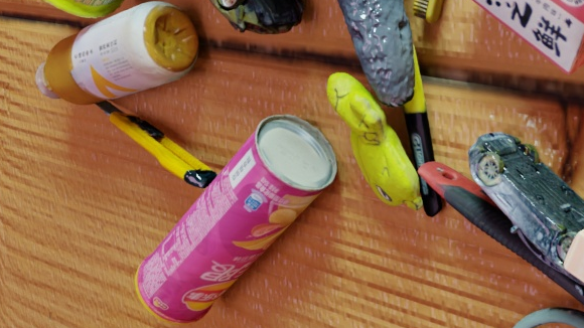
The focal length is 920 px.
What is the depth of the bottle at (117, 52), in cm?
80.6
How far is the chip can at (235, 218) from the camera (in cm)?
73.7
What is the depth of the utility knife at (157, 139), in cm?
80.9
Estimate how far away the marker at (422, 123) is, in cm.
64.1
